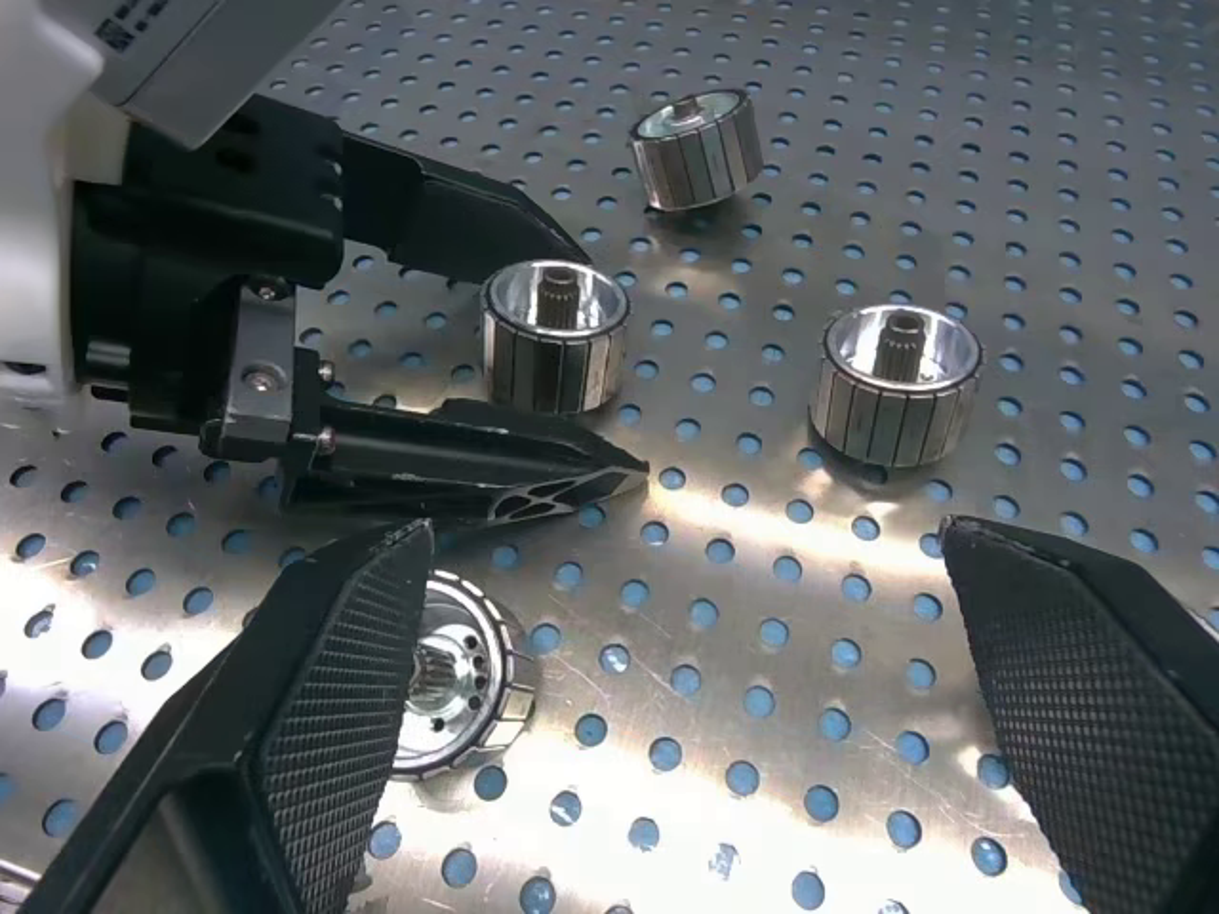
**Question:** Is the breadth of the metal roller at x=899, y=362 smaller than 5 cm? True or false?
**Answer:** True.

